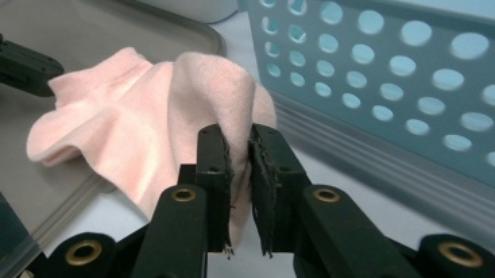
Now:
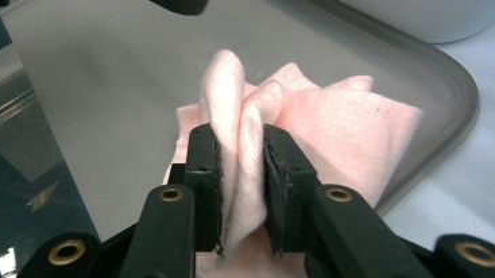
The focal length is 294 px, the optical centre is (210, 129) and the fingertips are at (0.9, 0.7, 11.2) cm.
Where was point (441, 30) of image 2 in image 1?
[208, 13]
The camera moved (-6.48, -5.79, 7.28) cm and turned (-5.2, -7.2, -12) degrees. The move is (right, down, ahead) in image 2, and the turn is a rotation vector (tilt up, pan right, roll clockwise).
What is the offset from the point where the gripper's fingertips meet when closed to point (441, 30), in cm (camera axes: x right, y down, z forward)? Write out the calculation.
Same point in image 1: (208, 13)
Lens distortion: small
With the camera's turn undone = (208, 13) rotated by (5.2, 7.2, 12) degrees = (274, -14)
Disparity in x = 274 - 441 = -167 px
Pixels from centre = 274 - 210 = 64 px
Depth = (focal length * move right - pixels from centre * move ahead) / disparity = (294 * (-6.48) - 64 * 7.28) / (-167) = (-1905.12 - 465.92) / (-167) = -2371.04 / (-167) = 14.2 cm
Right of the camera ~ 11.3 cm
Down from the camera ~ -4.9 cm
Offset = (right, down, depth) - fingertips = (11.3, -4.9, 14.2) - (0.9, 0.7, 11.2) = (10.4, -5.6, 3.0) cm
Between the fingers? no
